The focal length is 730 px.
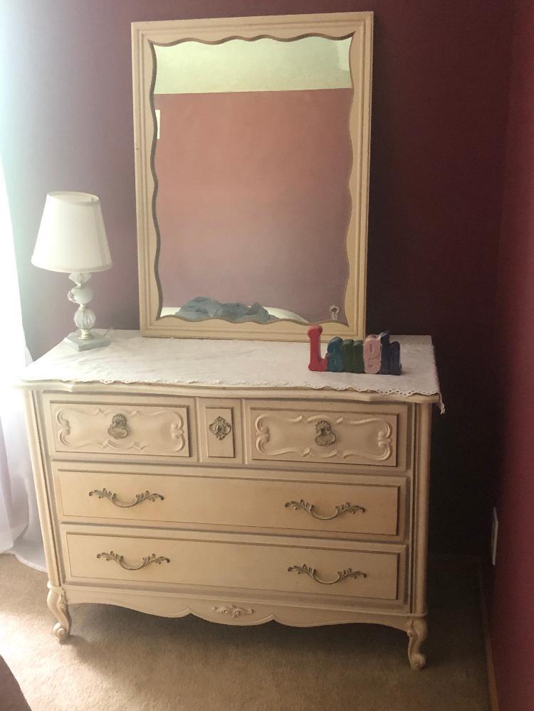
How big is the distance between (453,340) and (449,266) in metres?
0.23

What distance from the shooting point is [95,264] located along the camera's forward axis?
206 centimetres

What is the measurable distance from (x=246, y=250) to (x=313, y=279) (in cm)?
22

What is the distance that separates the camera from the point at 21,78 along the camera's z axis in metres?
2.25

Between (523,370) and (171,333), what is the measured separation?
3.48 ft

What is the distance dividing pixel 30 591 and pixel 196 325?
1075mm

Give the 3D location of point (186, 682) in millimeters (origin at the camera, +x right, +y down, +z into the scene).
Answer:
(-224, 915, 2025)

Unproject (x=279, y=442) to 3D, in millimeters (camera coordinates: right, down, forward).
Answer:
(32, 227, 1889)

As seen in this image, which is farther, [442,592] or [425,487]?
[442,592]

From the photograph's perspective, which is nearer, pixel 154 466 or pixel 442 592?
pixel 154 466

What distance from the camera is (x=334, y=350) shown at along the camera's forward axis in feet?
6.22

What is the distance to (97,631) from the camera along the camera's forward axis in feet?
7.32

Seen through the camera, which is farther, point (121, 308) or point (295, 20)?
point (121, 308)

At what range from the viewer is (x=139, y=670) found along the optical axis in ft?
6.81

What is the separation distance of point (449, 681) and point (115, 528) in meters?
1.02

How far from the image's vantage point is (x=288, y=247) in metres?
2.15

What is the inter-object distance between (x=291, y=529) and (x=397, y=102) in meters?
1.24

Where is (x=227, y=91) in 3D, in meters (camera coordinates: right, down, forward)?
(-0.11, -0.77, 2.10)

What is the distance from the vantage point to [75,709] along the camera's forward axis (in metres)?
1.95

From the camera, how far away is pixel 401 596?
1.97m

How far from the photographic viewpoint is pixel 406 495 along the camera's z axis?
188cm
